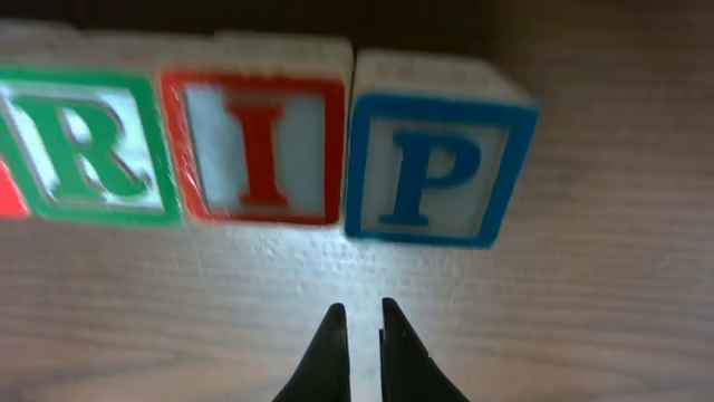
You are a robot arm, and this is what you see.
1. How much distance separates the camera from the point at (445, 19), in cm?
Maybe 7.6 cm.
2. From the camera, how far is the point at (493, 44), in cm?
Close to 7.9 cm.
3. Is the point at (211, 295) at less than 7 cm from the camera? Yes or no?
No
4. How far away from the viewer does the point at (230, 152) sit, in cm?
6.1 cm or so.
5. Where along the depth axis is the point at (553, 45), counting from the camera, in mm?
The point at (553, 45) sits about 78 mm away.
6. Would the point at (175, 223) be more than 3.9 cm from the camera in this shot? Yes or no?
Yes
